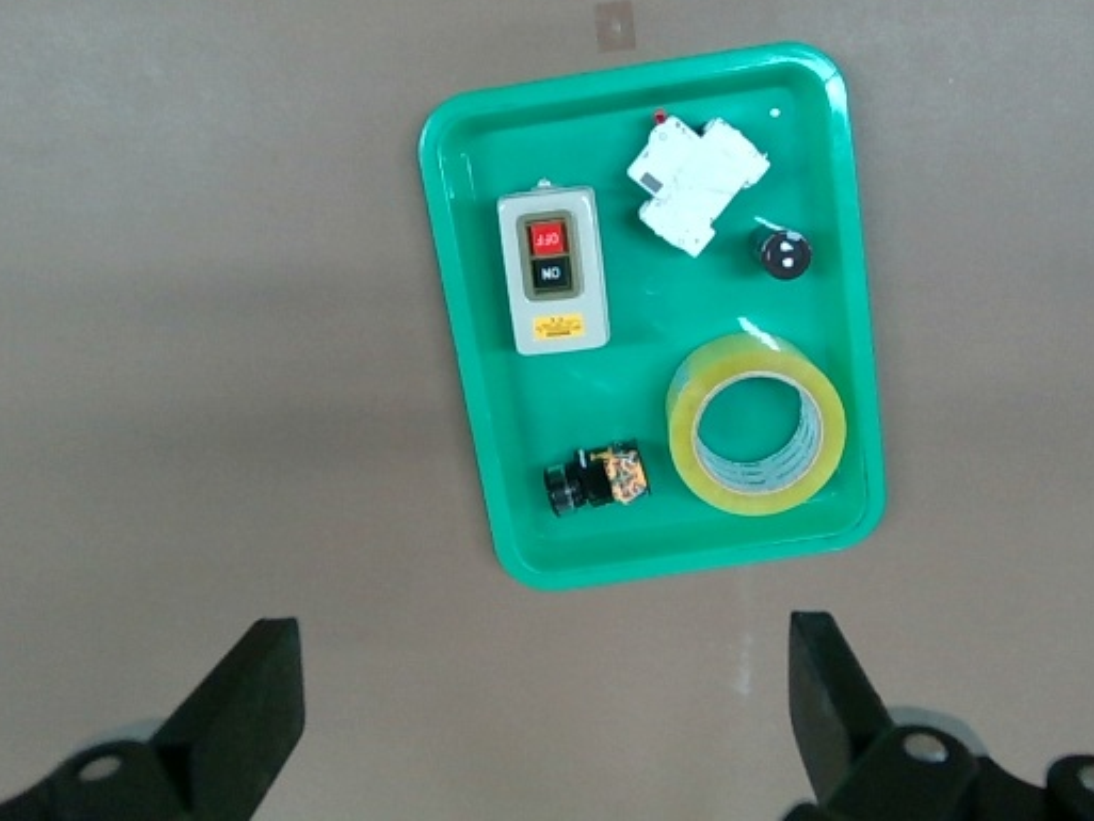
Which border of the frame, right or left, lies furthest from the tape?

Left

If the tape were set centered on the green tray at column 574, row 129, would some of the green tray at column 574, row 129 still show around it when seen from above?

Yes

